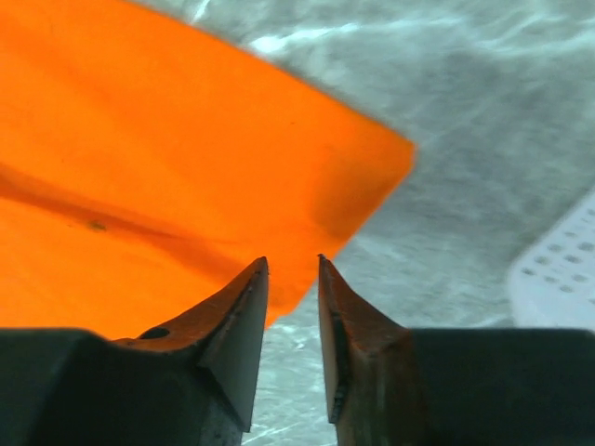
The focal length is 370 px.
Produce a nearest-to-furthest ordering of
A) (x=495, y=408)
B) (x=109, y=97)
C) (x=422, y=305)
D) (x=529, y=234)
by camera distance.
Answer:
(x=495, y=408), (x=109, y=97), (x=529, y=234), (x=422, y=305)

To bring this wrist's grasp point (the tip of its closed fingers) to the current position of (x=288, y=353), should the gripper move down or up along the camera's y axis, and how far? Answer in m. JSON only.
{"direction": "down", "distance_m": 0.074}

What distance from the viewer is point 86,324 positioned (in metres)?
0.227

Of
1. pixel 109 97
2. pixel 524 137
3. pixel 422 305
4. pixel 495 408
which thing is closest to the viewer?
pixel 495 408

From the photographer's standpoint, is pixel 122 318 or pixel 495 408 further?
pixel 122 318

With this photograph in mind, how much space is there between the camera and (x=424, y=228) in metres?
0.201

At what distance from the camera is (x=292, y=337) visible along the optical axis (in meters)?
0.246

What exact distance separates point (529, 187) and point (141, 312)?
9.14 inches

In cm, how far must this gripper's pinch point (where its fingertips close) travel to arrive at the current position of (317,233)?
5.2

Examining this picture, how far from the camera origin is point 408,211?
0.639 feet

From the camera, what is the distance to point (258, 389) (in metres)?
0.276

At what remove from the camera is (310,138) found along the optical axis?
0.168 m

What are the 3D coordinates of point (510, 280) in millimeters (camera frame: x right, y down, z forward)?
(127, 36, 223)

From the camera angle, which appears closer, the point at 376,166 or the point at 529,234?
the point at 376,166

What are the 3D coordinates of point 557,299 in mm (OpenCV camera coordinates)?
(161, 50, 231)

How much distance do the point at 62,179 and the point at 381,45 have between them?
15.5cm

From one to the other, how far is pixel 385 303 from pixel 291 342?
0.069 metres

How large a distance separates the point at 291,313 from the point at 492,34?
181mm

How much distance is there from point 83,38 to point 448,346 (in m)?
0.164

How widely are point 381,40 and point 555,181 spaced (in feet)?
0.396

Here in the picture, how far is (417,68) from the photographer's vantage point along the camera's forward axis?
155 millimetres

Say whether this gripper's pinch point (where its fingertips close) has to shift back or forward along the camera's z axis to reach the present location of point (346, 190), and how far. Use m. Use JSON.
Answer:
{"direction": "forward", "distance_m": 0.033}

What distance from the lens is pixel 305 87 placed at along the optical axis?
0.512ft

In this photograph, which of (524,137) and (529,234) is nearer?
(524,137)

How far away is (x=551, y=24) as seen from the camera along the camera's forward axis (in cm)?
14.8

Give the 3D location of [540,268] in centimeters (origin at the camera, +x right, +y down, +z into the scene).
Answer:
(14.0, 2.8, 21.5)

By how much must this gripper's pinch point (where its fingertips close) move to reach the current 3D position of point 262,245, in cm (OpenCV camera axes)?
(-1.8, -0.5, 5.1)
